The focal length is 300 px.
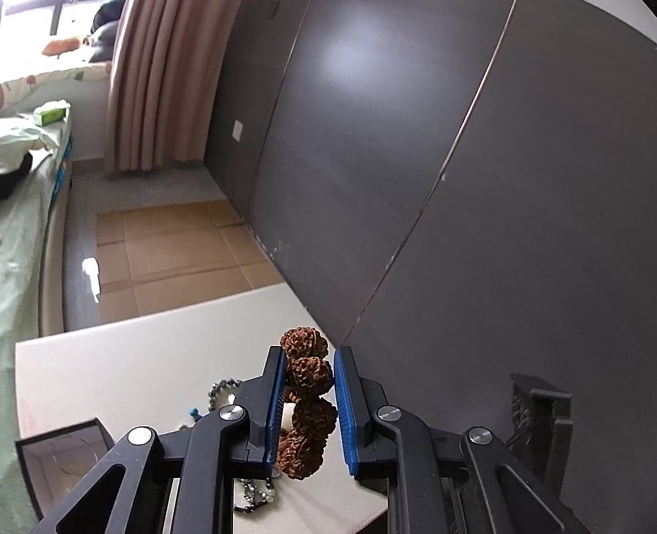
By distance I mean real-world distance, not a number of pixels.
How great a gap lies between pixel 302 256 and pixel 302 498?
0.860 m

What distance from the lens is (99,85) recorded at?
3.250 feet

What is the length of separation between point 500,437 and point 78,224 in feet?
5.523

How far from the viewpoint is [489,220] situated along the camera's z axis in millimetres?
547

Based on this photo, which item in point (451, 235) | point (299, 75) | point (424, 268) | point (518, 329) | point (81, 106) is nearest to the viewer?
point (518, 329)

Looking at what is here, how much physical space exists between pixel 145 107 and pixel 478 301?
1.603m

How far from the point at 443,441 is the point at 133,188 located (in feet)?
5.481

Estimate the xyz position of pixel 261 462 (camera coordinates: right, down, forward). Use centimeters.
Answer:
(-1.7, 5.1, 6.5)

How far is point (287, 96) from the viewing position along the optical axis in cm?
96.9

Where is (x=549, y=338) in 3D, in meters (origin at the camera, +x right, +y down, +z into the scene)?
(0.444, 0.136, 0.472)

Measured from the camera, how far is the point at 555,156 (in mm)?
412

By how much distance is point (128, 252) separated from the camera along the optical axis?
99.1 cm

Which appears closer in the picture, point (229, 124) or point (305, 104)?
point (305, 104)

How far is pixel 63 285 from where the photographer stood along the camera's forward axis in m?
0.754

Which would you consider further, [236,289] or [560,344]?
[236,289]

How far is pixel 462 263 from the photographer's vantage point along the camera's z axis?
0.613 meters

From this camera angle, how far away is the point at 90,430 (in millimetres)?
184

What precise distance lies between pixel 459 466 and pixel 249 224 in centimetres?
134.3

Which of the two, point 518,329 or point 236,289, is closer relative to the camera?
point 518,329

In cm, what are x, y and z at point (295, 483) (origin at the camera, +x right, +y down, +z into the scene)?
(-3.2, 23.1, 26.2)

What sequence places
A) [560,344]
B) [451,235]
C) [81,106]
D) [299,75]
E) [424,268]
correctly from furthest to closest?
[81,106] > [299,75] > [424,268] > [451,235] > [560,344]

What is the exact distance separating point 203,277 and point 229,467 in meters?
1.064

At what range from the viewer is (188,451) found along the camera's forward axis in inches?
2.34
